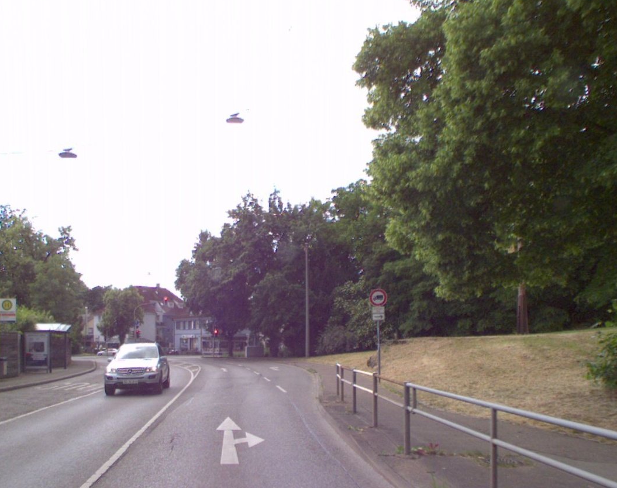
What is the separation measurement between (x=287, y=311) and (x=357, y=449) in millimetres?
43639

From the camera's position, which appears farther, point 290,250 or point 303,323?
point 290,250

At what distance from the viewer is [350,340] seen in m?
48.2

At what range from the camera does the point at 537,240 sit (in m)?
11.5

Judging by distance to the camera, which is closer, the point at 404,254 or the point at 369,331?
the point at 404,254

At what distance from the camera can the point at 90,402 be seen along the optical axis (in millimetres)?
15216

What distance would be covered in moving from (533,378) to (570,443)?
7.63 metres

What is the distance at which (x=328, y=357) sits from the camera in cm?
4312

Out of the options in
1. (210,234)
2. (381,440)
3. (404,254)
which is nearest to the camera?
(381,440)

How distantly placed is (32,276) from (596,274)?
1732 inches

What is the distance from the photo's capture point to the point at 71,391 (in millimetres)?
18842

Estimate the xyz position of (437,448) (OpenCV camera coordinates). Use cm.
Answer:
(172, 275, 771)

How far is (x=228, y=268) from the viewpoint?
57.7m

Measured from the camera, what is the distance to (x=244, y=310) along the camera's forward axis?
196 ft

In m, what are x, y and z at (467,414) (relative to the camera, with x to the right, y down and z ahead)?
(2.99, 3.25, 11.04)

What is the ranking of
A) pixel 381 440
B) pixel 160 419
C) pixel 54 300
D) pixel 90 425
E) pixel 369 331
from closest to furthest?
pixel 381 440
pixel 90 425
pixel 160 419
pixel 54 300
pixel 369 331

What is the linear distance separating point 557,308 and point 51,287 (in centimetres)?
3473

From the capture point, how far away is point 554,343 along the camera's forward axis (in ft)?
70.4

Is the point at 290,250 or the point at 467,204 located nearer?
the point at 467,204

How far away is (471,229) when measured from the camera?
1095 centimetres

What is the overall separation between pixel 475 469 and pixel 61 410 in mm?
10347

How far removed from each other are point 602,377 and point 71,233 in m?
46.2

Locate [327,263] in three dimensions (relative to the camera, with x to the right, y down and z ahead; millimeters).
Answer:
(1424, 1871, 53239)
